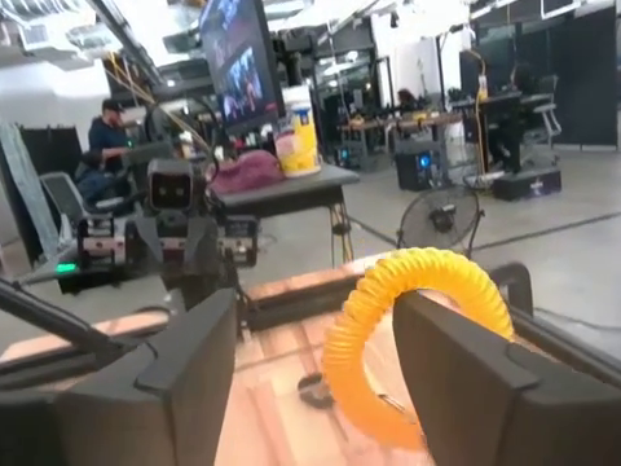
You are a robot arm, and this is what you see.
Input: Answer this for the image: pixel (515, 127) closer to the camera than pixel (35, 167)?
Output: yes
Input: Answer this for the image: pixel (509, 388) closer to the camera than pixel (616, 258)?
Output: yes
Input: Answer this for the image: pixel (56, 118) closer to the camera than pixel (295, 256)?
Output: no
